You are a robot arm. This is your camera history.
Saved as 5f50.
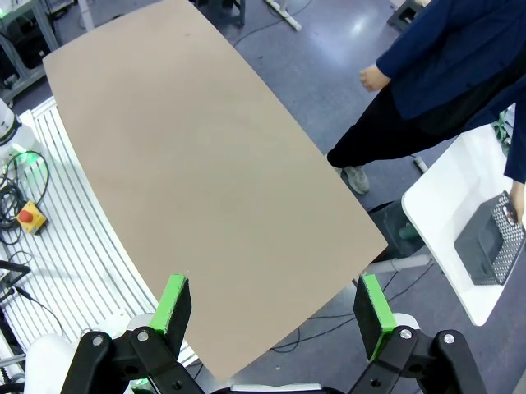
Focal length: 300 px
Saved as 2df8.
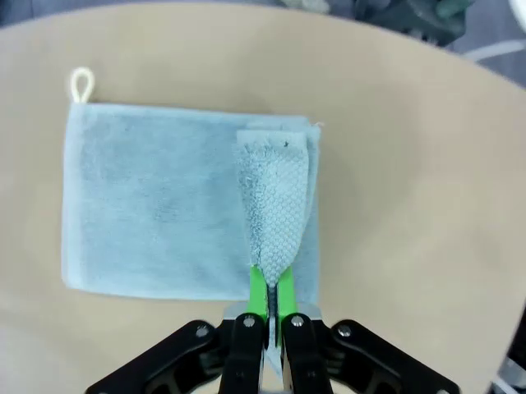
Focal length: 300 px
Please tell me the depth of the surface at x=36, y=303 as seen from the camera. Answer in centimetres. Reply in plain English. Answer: 24.4 centimetres from the camera.
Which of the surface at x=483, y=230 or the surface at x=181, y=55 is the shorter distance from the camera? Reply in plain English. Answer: The surface at x=181, y=55, by the look of it.
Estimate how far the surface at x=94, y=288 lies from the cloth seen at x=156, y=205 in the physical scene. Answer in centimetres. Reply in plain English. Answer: roughly 10.8 centimetres
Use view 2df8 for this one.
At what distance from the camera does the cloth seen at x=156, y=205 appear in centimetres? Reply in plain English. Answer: 24.3 centimetres from the camera.
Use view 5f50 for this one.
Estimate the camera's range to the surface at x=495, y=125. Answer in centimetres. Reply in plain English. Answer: 109.8 centimetres.
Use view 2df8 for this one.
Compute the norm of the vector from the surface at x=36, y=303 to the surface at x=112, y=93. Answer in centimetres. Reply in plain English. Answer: About 23.6 centimetres, straight-line.
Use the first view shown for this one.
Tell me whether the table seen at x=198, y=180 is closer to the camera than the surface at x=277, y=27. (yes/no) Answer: Yes.
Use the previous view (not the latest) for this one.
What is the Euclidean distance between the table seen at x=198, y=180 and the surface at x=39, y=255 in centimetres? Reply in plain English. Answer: 58.0 centimetres or so.
